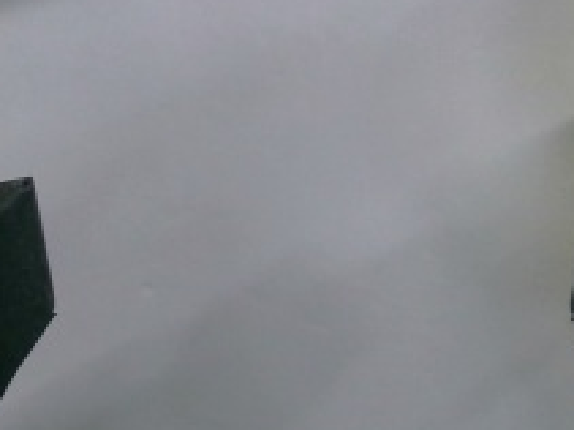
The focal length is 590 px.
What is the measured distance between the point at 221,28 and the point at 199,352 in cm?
9.5

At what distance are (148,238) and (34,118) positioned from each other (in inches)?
1.87

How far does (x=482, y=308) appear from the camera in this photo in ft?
0.457

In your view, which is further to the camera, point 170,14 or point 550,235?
point 170,14

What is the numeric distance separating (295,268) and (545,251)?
6.3 centimetres

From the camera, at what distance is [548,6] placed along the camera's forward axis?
188 mm

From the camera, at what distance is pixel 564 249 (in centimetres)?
14.9

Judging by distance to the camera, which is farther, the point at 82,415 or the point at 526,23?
the point at 526,23

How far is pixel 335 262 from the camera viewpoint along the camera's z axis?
0.141 m

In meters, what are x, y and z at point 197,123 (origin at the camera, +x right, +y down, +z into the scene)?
(-0.024, -0.024, 0.156)

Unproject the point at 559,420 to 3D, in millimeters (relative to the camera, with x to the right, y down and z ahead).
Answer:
(59, 45, 129)

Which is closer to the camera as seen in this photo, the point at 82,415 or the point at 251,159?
the point at 82,415

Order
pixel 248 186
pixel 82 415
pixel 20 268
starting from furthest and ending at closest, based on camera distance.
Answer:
pixel 248 186, pixel 82 415, pixel 20 268

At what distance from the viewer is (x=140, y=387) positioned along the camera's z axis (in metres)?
0.123

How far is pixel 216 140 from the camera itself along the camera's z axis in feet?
0.507

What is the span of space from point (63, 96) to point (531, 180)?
0.127 metres

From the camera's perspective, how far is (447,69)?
6.79 inches

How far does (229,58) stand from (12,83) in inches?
2.35

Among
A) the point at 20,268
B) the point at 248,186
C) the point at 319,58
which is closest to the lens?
the point at 20,268

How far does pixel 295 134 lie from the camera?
0.157m

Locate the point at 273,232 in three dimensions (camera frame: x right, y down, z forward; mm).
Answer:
(-3, 4, 143)

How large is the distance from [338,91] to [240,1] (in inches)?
1.70

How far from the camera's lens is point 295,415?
0.124m
